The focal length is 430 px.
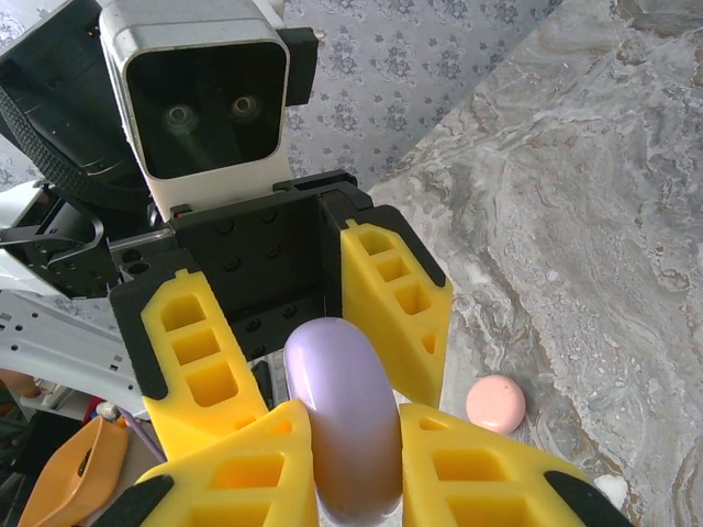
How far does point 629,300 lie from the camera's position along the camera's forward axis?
1.097ft

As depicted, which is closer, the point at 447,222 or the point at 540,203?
the point at 540,203

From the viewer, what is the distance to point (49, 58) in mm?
162

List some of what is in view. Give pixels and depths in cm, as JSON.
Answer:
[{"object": "edge-on purple case", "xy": [341, 427], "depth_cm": 7.9}]

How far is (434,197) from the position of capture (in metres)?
0.572

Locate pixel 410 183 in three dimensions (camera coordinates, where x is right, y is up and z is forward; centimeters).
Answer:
(8.3, 11.5, 62.7)

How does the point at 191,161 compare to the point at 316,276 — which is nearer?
the point at 191,161

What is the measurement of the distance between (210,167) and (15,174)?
641 mm

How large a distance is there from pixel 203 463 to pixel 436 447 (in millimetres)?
38

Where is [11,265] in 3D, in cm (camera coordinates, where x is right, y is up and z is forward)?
(-20.4, -0.1, 25.3)

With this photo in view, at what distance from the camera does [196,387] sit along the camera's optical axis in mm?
100

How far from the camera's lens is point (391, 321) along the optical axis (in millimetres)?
119

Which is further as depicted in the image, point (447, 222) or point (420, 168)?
point (420, 168)

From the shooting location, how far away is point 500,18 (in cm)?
63.9

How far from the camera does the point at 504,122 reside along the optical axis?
55.3 cm

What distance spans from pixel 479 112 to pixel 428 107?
0.118 metres

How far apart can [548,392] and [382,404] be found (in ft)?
1.013

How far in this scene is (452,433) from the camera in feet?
0.248
